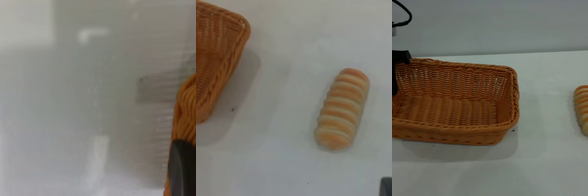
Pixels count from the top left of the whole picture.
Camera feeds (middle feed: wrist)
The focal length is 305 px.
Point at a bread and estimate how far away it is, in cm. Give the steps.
Position in the image: (342, 110)
Edges: (329, 150), (356, 69)
Apparent size = √((356 - 329)² + (150 - 69)²) = 85 px
Real size ≈ 14.1 cm
Depth = focal length × real size / apparent size = 305 × 14.1 / 85 = 50.6 cm
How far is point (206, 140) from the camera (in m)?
0.49
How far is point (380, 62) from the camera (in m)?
0.56
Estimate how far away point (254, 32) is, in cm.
59.8
